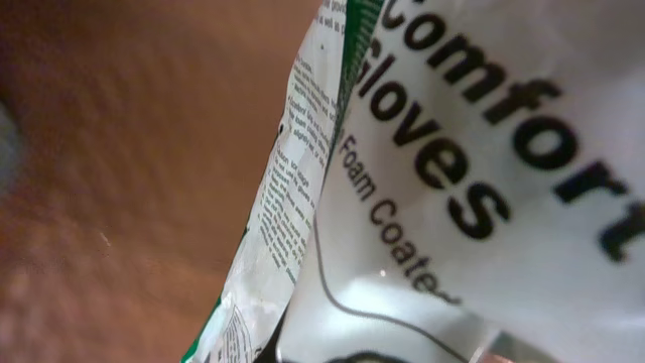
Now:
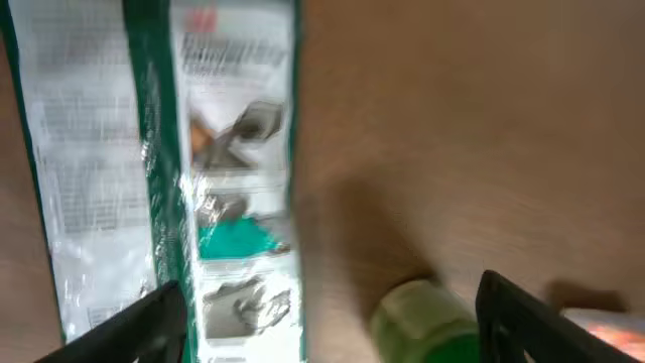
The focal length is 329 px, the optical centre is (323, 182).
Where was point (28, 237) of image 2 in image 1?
[207, 261]
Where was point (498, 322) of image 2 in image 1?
on the gripper
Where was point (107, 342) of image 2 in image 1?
on the gripper
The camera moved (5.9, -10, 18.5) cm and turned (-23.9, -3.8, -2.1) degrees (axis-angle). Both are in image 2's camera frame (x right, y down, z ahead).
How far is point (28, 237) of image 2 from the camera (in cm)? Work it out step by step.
Match in image 1: (207, 261)
Lens distortion: small
Corrected for the turn = (207, 261) rotated by (23.9, 3.8, 2.1) degrees = (232, 118)
Parallax in x = 232 - 28 = 204 px
Pixels from centre = 232 - 323 = -91 px
Depth = (focal length * move right - pixels from centre * move ahead) / parallax = (329 * 5.9 - (-91) * 18.5) / 204 = (1941.1 - (-1683.5)) / 204 = 3624.6 / 204 = 17.8 cm
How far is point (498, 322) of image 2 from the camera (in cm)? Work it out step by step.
Match in image 1: it moves with the camera, so can't triangulate
Depth by eye ~ 8.2 cm
